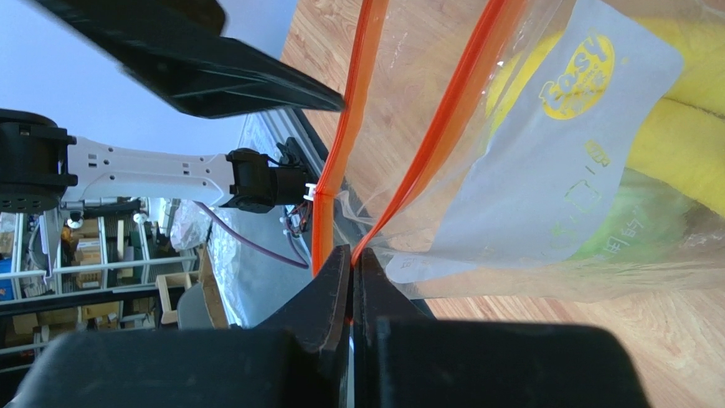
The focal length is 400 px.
In camera coordinates, the spot at (125, 170) has a depth of 46.5 cm.
In camera coordinates, the spot at (204, 317) has a depth of 154.8 cm.
In camera coordinates, the spot at (146, 205) has a depth of 145.6 cm.
In camera coordinates, the spot at (680, 286) has a depth of 27.0 cm.
In camera coordinates, the spot at (694, 377) has a depth of 26.7 cm.
In camera coordinates, the spot at (685, 17) has a depth of 26.4 cm.
The estimated depth of the spot at (70, 85) from the camera is 67.6 cm.
